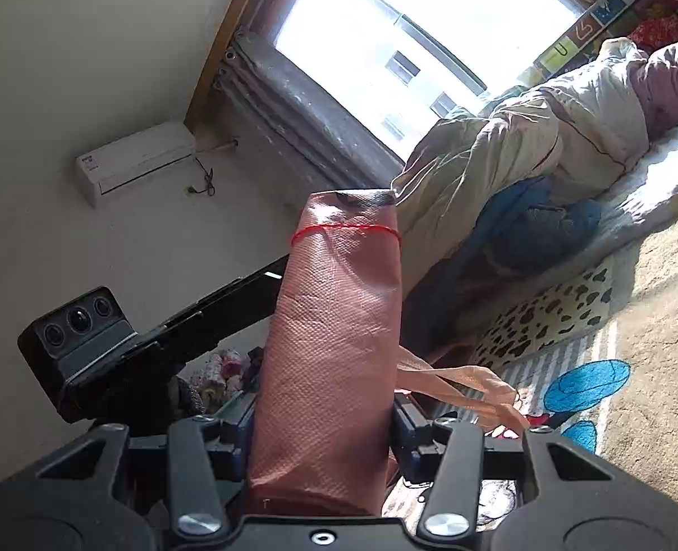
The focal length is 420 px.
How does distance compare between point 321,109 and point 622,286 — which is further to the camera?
point 321,109

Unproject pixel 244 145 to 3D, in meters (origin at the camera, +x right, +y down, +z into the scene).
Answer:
(-0.676, -0.952, 2.881)

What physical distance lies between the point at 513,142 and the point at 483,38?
54.43 inches

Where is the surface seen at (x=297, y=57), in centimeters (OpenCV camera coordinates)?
(-25.0, -139.9, 240.4)

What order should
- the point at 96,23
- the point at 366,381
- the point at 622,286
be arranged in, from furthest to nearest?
the point at 96,23, the point at 622,286, the point at 366,381

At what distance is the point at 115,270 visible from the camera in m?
2.11

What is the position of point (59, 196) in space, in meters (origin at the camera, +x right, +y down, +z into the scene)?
(-1.700, -0.515, 2.120)

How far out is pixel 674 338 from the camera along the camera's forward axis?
1.032 feet

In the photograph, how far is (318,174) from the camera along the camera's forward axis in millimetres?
2522

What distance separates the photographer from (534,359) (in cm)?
53.7

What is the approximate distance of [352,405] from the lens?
0.352 ft

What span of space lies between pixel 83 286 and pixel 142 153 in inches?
37.35

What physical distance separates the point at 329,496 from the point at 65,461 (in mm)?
61

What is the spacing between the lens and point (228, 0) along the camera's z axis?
6.789 ft

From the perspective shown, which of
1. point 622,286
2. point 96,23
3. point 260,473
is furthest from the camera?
point 96,23

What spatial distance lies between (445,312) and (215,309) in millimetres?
836

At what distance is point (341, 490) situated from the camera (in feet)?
0.30

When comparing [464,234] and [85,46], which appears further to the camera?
[85,46]

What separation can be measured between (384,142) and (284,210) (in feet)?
3.12

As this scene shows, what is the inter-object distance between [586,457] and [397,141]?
2380 mm

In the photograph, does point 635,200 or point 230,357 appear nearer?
point 635,200

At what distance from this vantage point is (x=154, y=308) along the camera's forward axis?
211.7cm

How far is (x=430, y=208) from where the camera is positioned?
0.88m
